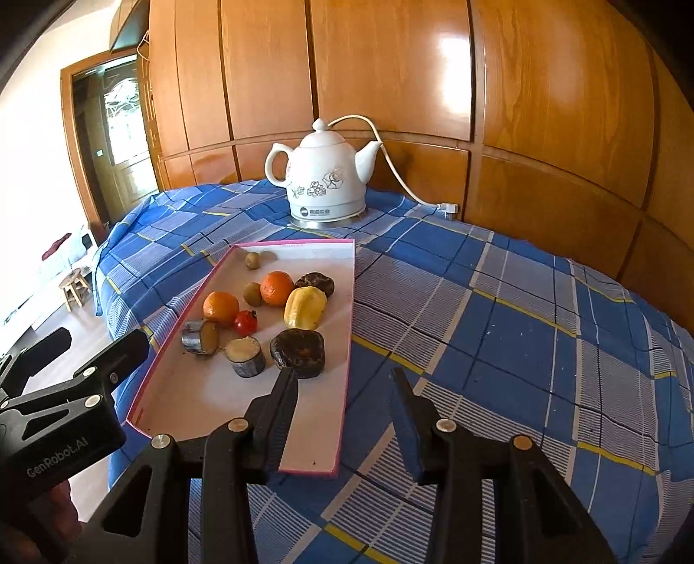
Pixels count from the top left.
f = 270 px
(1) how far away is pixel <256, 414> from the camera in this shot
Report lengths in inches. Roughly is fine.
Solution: It's roughly 3 inches from the lens.
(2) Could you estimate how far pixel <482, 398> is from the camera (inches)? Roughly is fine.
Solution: Depth: 8 inches.
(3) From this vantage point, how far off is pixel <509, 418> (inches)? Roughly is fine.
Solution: 7 inches or so.
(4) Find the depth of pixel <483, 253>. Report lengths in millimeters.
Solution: Around 390 millimeters.
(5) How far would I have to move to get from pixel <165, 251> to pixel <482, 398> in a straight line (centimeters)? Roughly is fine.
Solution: That's roughly 61 centimeters.
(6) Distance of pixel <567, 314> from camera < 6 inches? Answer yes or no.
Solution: No.
